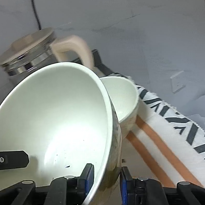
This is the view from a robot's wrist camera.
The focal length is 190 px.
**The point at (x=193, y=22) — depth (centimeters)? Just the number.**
72.4

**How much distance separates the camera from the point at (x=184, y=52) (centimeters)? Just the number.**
78.7

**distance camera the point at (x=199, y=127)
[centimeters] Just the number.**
31.5

